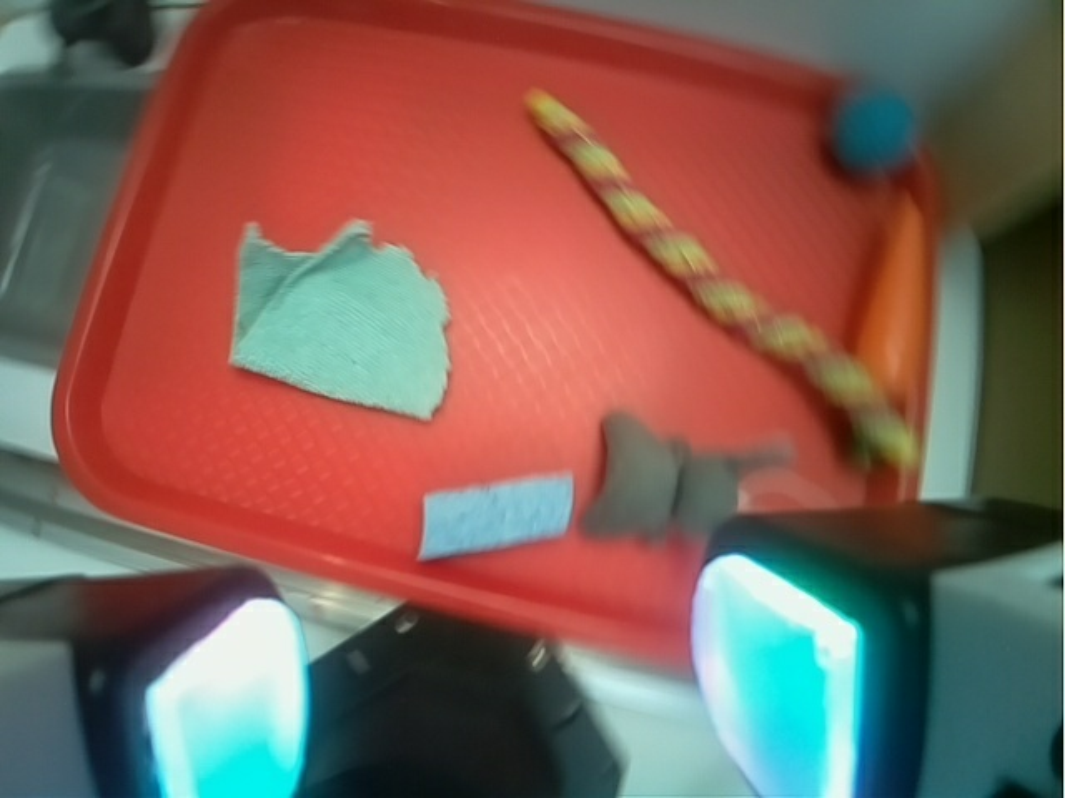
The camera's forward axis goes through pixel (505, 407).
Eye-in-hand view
Q1. Tell me the coordinates of the grey plush bunny in the camera's frame of reference, where the axes are x right, y down, z forward, in inches.
A1. [2.5, 1.3, 9.0]

Q2. Please provide the camera-relative position of the blue sponge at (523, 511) as an (x, y, z) triple in inches, using the convention x right, y down, z forward.
A2. [0.3, 1.8, 9.3]

